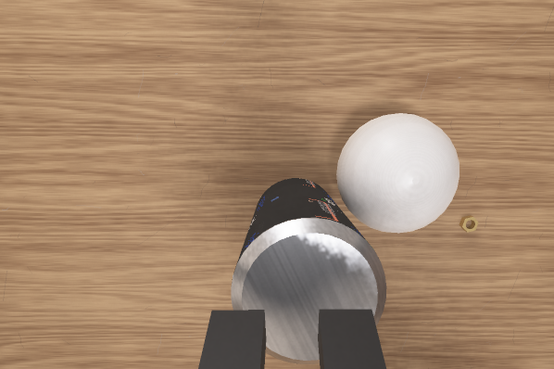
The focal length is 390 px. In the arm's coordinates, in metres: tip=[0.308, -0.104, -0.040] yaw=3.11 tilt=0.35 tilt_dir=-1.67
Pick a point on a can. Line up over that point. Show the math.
Can: pixel (304, 268)
Spot straight below the gripper: (289, 287)
Gap right in the image ~ 0.005 m
Gap up in the image ~ 0.006 m
Image right, in the arm's axes = (cos(yaw), sin(yaw)) = (cos(3.11), sin(3.11)) = (-1.000, 0.032)
Image up, in the arm's axes = (-sin(yaw), cos(yaw)) = (-0.032, -1.000)
Move = gap right * image right + gap up * image up = 0.005 * (-1.000, 0.032) + 0.006 * (-0.032, -1.000) = (-0.005, -0.006) m
Goal = tip + move = (0.308, -0.104) + (-0.005, -0.006) = (0.303, -0.110) m
Distance to move = sqrt((-0.005)**2 + (-0.006)**2) = 0.008 m
Already lined up (within 0.02 m)? 0.008 < 0.02, so yes
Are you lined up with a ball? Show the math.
Ball: pixel (397, 172)
Spot straight below the gripper: (289, 287)
Gap right in the image ~ 0.054 m
Gap up in the image ~ 0.031 m
Image right, in the arm's axes = (cos(yaw), sin(yaw)) = (cos(3.11), sin(3.11)) = (-1.000, 0.032)
Image up, in the arm's axes = (-sin(yaw), cos(yaw)) = (-0.032, -1.000)
Move = gap right * image right + gap up * image up = 0.054 * (-1.000, 0.032) + 0.031 * (-0.032, -1.000) = (-0.055, -0.029) m
Goal = tip + move = (0.308, -0.104) + (-0.055, -0.029) = (0.253, -0.133) m
Distance to move = sqrt((-0.055)**2 + (-0.029)**2) = 0.062 m
Lined up (within 0.02 m)? 0.062 >= 0.02, so no
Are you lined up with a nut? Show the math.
Nut: pixel (471, 226)
Spot straight below the gripper: (289, 287)
Gap right in the image ~ 0.124 m
Gap up in the image ~ -0.012 m (as if seen from straight overhead; perspective puts the point's pixel above the landing spot)
Image right, in the arm's axes = (cos(yaw), sin(yaw)) = (cos(3.11), sin(3.11)) = (-1.000, 0.032)
Image up, in the arm's axes = (-sin(yaw), cos(yaw)) = (-0.032, -1.000)
Move = gap right * image right + gap up * image up = 0.124 * (-1.000, 0.032) + (-0.012) * (-0.032, -1.000) = (-0.124, 0.016) m
Goal = tip + move = (0.308, -0.104) + (-0.124, 0.016) = (0.184, -0.088) m
Distance to move = sqrt((-0.124)**2 + 0.016**2) = 0.125 m
Lined up (within 0.02 m)? 0.125 >= 0.02, so no
